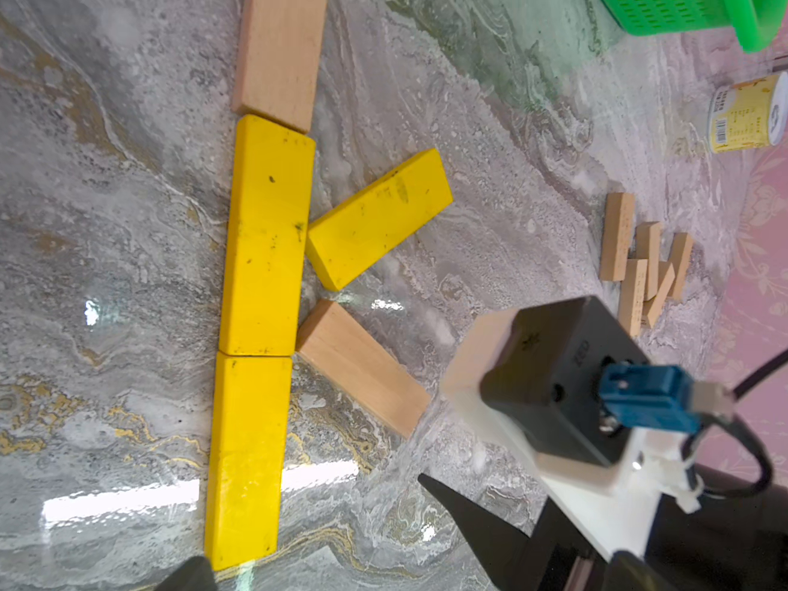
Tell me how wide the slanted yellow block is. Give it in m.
0.031
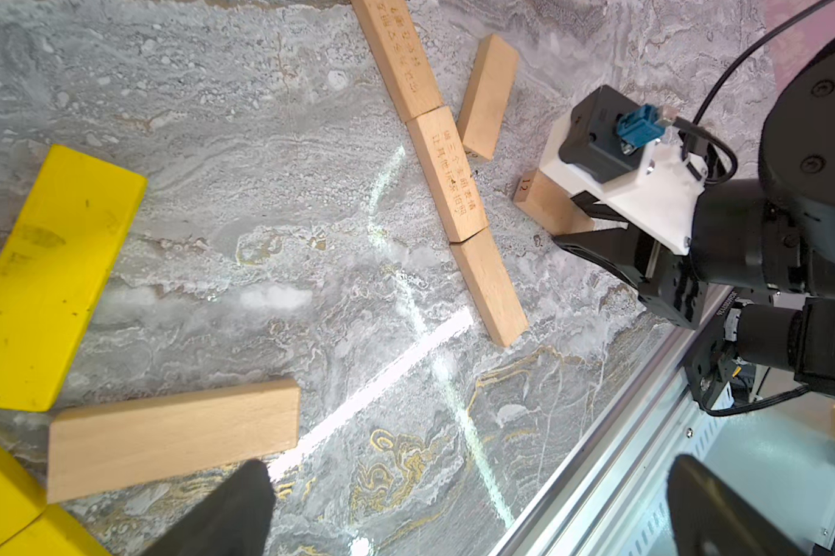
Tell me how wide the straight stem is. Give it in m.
0.028
